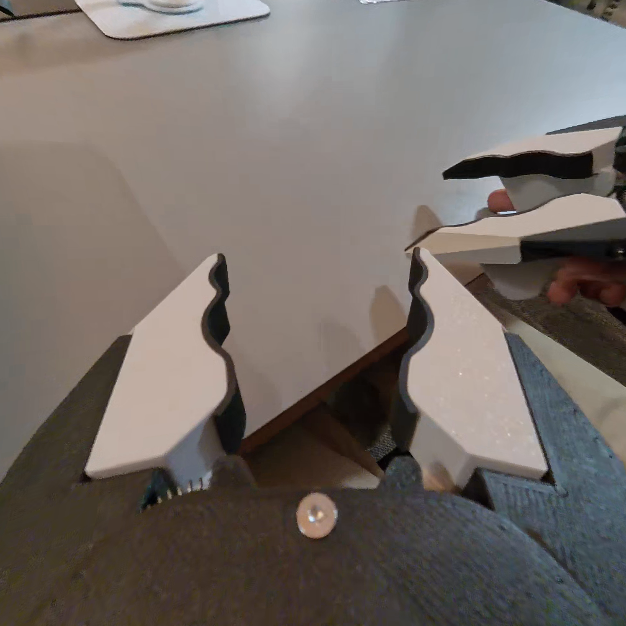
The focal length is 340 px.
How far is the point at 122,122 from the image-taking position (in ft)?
0.966

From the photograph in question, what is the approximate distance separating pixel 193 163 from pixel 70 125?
0.404 feet

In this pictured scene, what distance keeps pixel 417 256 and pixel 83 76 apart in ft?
1.343

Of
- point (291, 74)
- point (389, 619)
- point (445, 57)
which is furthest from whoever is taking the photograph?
point (445, 57)

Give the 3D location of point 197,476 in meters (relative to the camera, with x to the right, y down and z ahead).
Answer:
(-0.023, 0.032, 0.071)

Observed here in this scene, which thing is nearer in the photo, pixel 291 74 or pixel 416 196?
pixel 416 196

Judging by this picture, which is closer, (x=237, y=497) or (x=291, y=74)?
(x=237, y=497)

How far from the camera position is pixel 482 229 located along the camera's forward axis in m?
0.171

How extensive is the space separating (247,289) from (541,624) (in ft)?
0.612

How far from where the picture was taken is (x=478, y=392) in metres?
0.075

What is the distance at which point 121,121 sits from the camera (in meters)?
0.295

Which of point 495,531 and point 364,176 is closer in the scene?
point 495,531

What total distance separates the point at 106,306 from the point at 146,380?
14.7cm

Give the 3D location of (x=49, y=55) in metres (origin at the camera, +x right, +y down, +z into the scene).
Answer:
(-0.285, -0.281, 0.354)

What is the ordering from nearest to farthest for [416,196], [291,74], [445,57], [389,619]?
1. [389,619]
2. [416,196]
3. [291,74]
4. [445,57]

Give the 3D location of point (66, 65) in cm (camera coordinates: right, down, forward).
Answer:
(-25.9, -26.3, 34.4)

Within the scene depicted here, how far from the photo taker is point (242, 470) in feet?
0.202

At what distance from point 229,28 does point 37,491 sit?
541mm

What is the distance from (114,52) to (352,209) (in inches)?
13.96

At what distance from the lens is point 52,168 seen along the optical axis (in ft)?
0.851

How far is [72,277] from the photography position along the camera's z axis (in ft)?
0.683

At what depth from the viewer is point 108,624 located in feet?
0.145

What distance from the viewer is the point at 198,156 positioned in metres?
0.275
